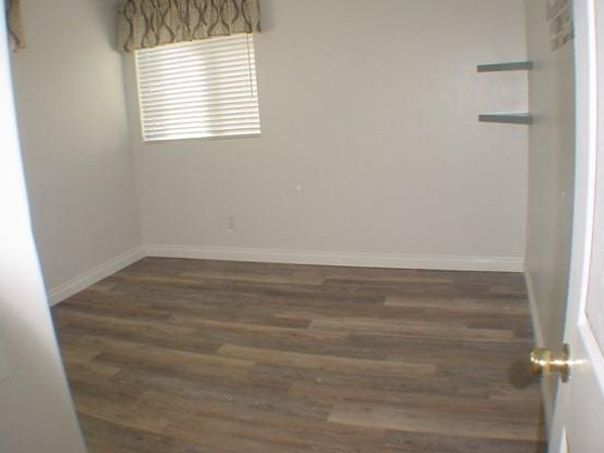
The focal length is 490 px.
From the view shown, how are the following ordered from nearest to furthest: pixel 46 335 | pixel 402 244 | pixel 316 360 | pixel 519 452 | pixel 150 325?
1. pixel 46 335
2. pixel 519 452
3. pixel 316 360
4. pixel 150 325
5. pixel 402 244

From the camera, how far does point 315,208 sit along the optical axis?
402 centimetres

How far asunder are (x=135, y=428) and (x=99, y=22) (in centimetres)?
335

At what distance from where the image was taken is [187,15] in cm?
393

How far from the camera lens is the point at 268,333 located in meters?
2.91

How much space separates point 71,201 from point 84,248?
40 centimetres

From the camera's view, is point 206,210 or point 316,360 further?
point 206,210

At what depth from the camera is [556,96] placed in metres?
1.97

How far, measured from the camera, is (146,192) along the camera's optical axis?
4516 mm

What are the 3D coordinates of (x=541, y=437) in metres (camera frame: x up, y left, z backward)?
(-0.79, -0.90, -1.89)

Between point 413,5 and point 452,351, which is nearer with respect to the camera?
point 452,351

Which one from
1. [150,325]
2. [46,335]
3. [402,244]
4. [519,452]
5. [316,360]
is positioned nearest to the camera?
[46,335]

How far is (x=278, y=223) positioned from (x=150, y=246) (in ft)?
4.40

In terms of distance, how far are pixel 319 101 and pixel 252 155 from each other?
2.38 feet

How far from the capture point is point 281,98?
391 cm

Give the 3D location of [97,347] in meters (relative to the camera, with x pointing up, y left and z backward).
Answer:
(-0.71, 1.20, -2.85)

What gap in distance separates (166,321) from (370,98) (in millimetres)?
2159

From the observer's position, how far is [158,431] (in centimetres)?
206

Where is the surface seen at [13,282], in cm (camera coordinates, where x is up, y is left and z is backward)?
(-8, 40, -67)

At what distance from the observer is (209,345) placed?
2.80 meters

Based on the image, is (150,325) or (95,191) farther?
(95,191)

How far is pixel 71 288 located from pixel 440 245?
9.31 feet

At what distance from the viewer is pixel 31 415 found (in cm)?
70
